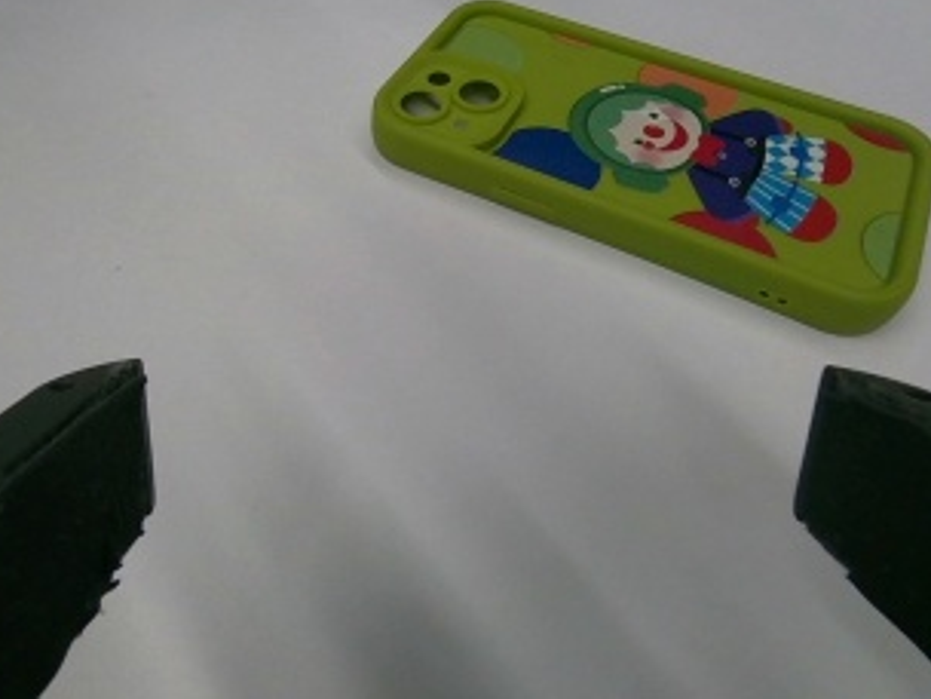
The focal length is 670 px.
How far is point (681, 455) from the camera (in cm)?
14.9
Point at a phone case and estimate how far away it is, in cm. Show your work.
Location: (757, 185)
Endpoints: (398, 70), (921, 245)
Apparent size = √((921 - 398)² + (245 - 70)²) = 552 px
True size ≈ 15.0 cm
Depth = focal length × true size / apparent size = 670 × 15.0 / 552 = 18.2 cm
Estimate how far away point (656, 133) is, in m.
0.191
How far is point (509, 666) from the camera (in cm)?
12.8
